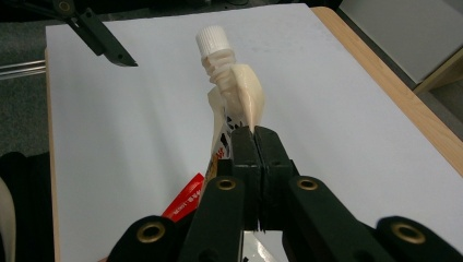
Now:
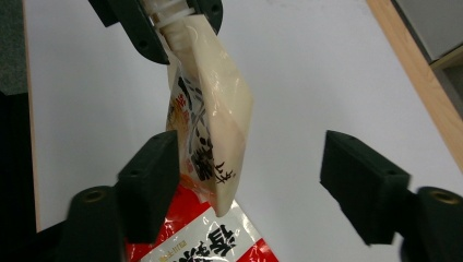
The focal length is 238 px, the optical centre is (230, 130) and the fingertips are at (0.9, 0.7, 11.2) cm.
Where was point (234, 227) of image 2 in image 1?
[250, 253]
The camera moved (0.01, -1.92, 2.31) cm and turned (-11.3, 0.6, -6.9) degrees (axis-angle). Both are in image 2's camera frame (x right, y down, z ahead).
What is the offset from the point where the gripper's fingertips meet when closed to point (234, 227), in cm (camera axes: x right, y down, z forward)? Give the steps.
In image 1: (250, 253)
Lens distortion: small
With the camera's turn undone = (250, 253) rotated by (11.3, -0.6, 6.9) degrees = (235, 200)
Disparity in y = 200 − 227 = -27 px
Pixels from centre = 200 − 130 = 70 px
Depth = (focal length × move down − pixels from centre × move ahead) / disparity = (238 × (-1.92) − 70 × 2.31) / (-27) = (-456.96 − 161.7) / (-27) = -618.66 / (-27) = 22.9 cm
Right of the camera = (x − centre x) × depth / focal length = (234 − 230) × 22.9 / 238 = 0.4 cm
Down from the camera = (y − centre y) × depth / focal length = (227 − 130) × 22.9 / 238 = 9.3 cm
From the fingertips = (right, down, depth) − fingertips = (0.4, 9.3, 22.9) − (0.9, 0.7, 11.2) = (-0.5, 8.6, 11.7) cm
Would closing now pinch that exact spot? no
